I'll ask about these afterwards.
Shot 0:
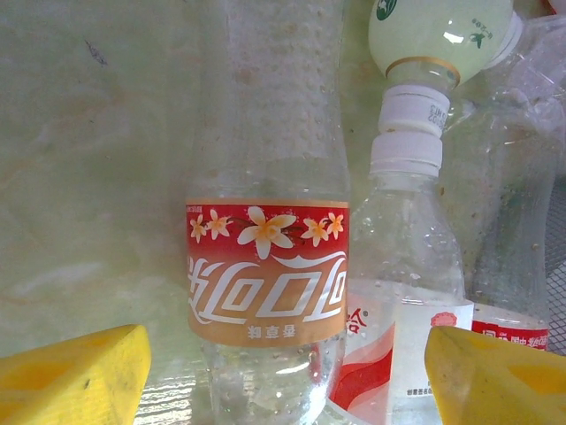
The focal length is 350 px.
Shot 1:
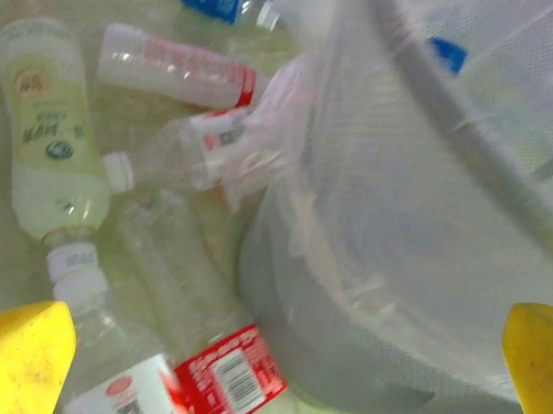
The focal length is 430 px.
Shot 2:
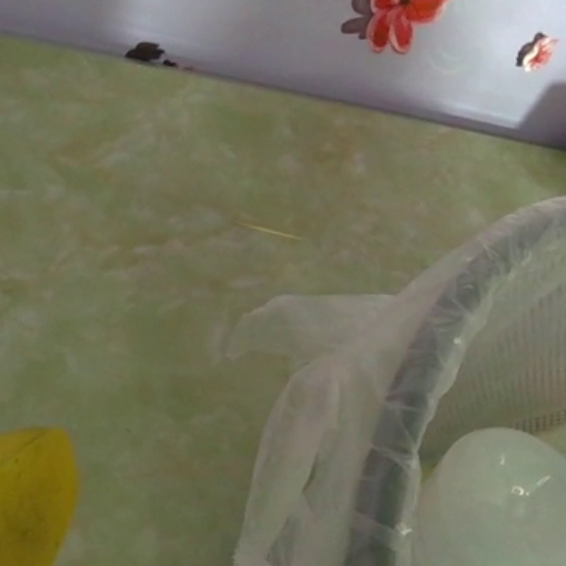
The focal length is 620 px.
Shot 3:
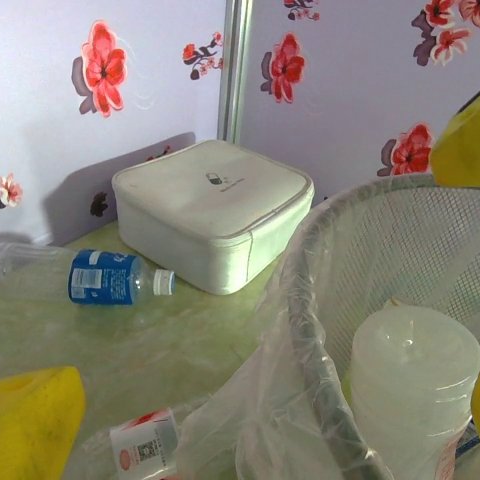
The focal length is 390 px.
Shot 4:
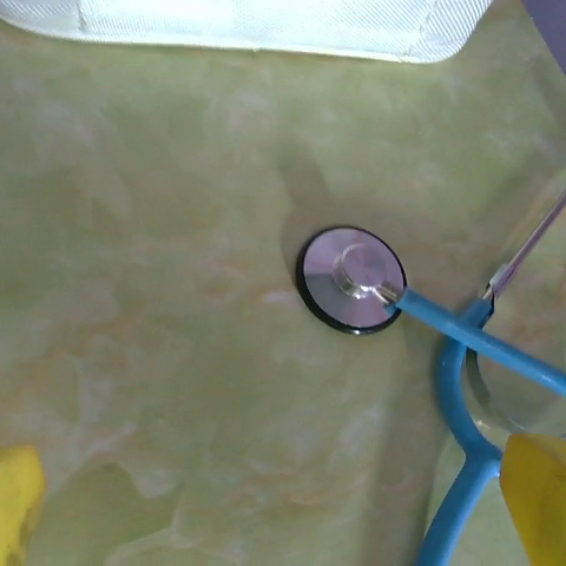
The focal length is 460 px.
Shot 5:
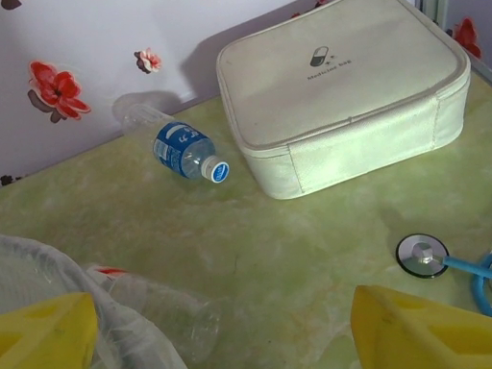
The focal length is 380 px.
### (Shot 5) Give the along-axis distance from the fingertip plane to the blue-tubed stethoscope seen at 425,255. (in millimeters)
Projected onto the approach axis, the distance from the fingertips to the blue-tubed stethoscope seen at 425,255 comes to 217 millimetres.

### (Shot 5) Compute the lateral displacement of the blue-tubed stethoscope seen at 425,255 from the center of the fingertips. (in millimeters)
For the fingers to line up with the blue-tubed stethoscope seen at 425,255, the hand should shift 199 millimetres to the right.

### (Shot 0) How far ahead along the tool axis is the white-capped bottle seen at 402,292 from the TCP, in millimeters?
The axial distance from the jaws to the white-capped bottle seen at 402,292 is 38 millimetres.

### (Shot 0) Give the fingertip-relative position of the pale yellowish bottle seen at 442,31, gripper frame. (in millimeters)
I can touch the pale yellowish bottle seen at 442,31 with my fingertips by moving 66 millimetres to the right, 68 millimetres up and 102 millimetres forward.

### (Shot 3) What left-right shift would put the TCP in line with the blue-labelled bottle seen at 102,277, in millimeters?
The sideways correction needed to align the end effector with the blue-labelled bottle seen at 102,277 is 200 millimetres to the left.

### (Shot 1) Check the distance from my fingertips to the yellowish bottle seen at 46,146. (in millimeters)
Measured from the fingertips, the yellowish bottle seen at 46,146 is 267 millimetres away.

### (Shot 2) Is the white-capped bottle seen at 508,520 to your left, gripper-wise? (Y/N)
N.

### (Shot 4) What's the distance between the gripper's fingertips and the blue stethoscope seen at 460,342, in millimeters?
Distance from the claw tips to the blue stethoscope seen at 460,342 is estimated at 108 millimetres.

